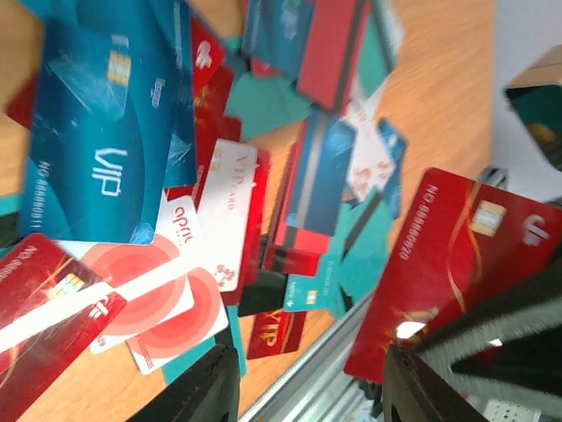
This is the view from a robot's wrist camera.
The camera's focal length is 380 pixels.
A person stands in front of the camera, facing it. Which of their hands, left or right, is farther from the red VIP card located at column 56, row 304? Left.
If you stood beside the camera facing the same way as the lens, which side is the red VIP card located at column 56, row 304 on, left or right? Left.
